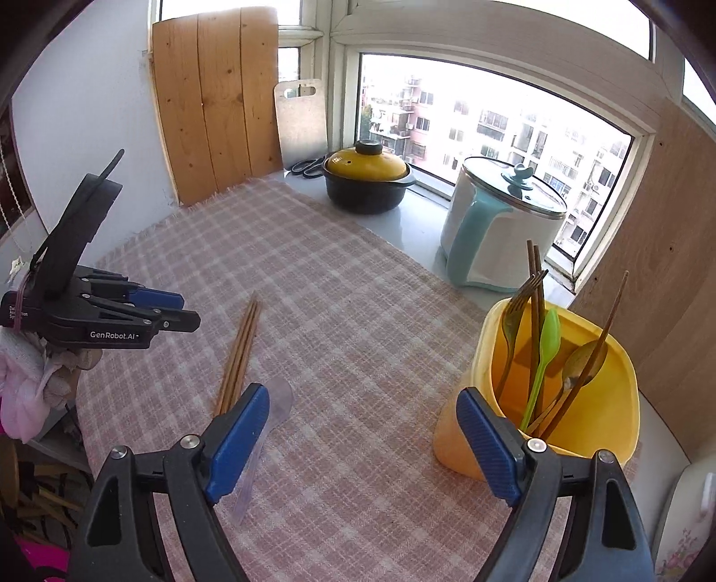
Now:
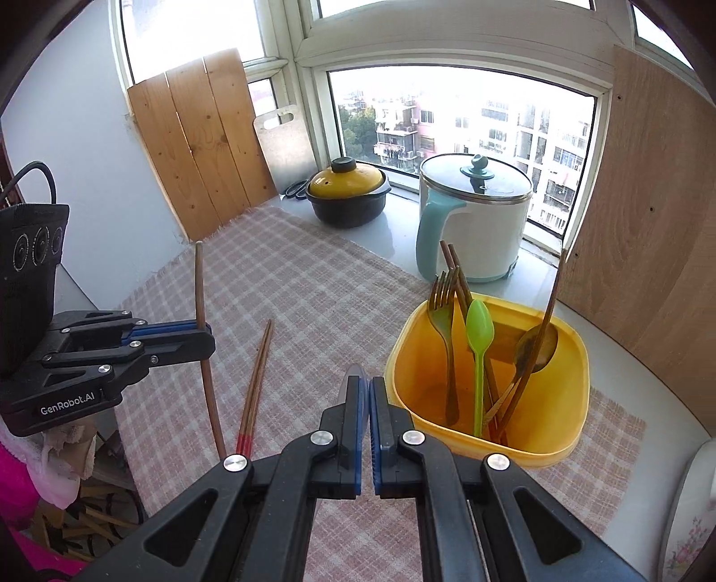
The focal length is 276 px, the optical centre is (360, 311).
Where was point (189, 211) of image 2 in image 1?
[186, 170]
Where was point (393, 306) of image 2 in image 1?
[416, 304]
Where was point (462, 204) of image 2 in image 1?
[508, 209]
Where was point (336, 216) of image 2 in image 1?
[354, 199]
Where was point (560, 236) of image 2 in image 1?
[572, 259]
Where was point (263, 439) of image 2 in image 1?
[262, 447]
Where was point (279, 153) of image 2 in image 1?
[293, 125]
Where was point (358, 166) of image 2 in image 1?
[383, 151]
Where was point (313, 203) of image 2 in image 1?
[329, 181]
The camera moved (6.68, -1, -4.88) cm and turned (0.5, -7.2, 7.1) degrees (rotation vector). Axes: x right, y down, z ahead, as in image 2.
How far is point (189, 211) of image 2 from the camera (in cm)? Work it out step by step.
Same point in image 1: (186, 170)
Lens distortion: too large to triangulate
Depth: about 54.0 cm
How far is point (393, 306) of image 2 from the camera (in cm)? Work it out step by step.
Same point in image 1: (416, 304)
Lens distortion: small
Without the rotation = (416, 304) rotated by (-0.5, 7.2, -7.1) degrees = (452, 297)
Disparity in x = 452 - 393 = 59 px
Pixels from centre = 452 - 360 = 92 px
Depth = (focal length * move right - pixels from centre * move ahead) / disparity = (276 * 6.68 - 92 * (-4.88)) / 59 = (1843.68 - (-448.96)) / 59 = 2292.64 / 59 = 38.9 cm
